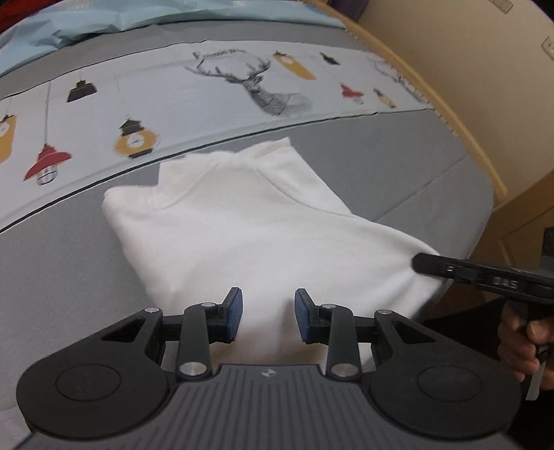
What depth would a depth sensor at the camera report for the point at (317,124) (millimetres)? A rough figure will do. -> 384mm
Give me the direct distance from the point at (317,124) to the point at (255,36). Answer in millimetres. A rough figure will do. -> 350mm
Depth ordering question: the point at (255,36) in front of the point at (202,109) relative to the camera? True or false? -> false
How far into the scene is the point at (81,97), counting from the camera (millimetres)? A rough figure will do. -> 273mm
